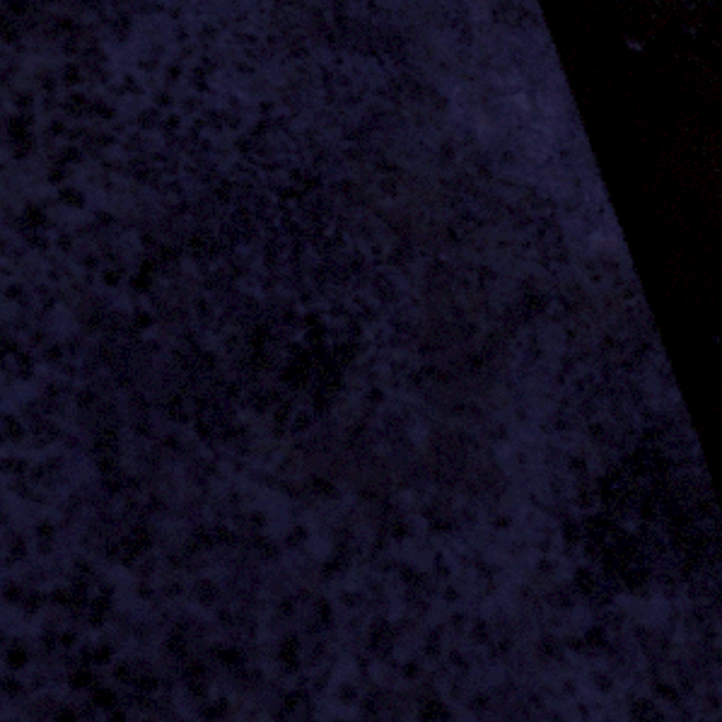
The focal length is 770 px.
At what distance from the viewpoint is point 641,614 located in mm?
467

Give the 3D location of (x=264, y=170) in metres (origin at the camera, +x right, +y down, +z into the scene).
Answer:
(-0.06, -0.12, 0.50)

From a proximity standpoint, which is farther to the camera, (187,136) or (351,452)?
(187,136)

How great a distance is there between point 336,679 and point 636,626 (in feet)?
0.63

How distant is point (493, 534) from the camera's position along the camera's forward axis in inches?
17.7

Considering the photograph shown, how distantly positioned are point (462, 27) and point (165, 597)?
0.50 metres

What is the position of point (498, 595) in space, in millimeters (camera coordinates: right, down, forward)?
(75, 130, 434)

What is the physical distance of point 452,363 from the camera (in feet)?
1.61

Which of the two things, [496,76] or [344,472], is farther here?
[496,76]

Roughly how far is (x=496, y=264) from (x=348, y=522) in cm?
22

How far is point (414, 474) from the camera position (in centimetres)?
44

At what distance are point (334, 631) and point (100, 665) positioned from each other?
12 cm

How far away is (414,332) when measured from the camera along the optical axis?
0.49 m

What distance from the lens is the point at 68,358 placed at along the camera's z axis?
0.39 metres

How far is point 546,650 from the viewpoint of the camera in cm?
43

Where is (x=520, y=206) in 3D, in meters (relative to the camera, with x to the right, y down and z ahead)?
(0.11, -0.11, 0.58)

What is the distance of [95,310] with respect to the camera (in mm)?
407

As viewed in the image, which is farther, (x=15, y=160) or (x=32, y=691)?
(x=15, y=160)

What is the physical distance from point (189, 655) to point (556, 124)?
0.49m

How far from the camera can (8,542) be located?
0.34 meters

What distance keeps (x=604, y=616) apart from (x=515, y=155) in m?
0.33

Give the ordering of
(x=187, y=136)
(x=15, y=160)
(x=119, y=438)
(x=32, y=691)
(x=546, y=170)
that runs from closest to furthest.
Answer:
(x=32, y=691), (x=119, y=438), (x=15, y=160), (x=187, y=136), (x=546, y=170)

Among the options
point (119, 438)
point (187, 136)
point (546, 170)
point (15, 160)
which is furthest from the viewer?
point (546, 170)
